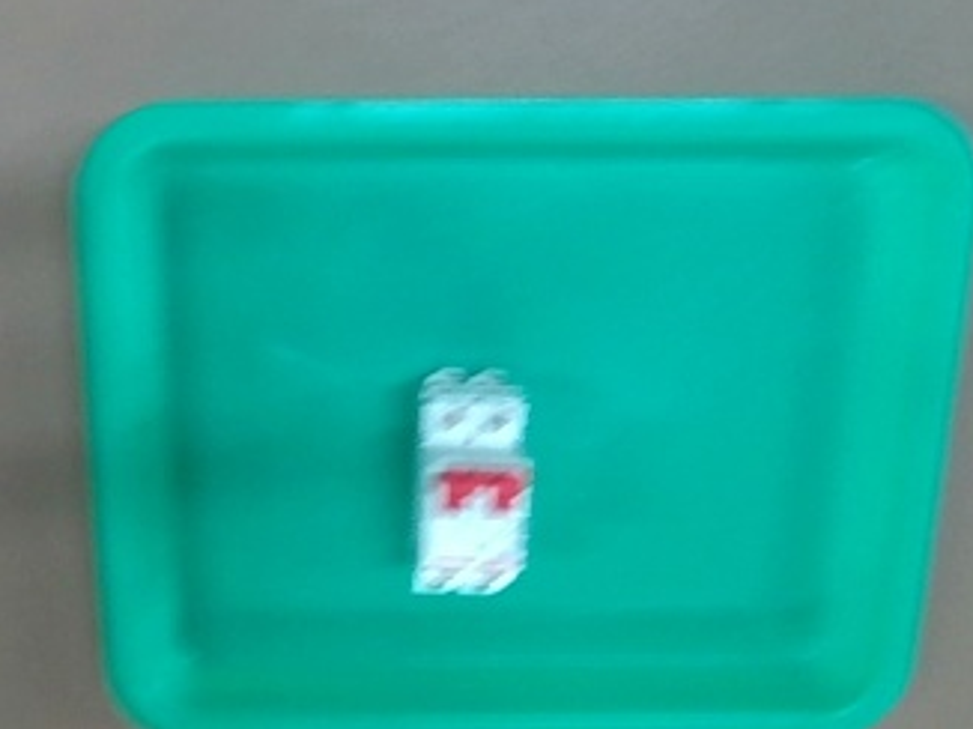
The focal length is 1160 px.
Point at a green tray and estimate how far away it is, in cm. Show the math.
Pixel: (720, 285)
Endpoints: (91, 422), (947, 422)
Size in pixels = 947 - 91 = 856 px
True size: about 33.8 cm
Distance from the camera = focal length * true size / size in pixels = 1160 * 33.8 / 856 = 45.8 cm
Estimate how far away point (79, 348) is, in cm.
46.7
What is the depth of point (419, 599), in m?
0.50
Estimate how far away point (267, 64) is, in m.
0.44
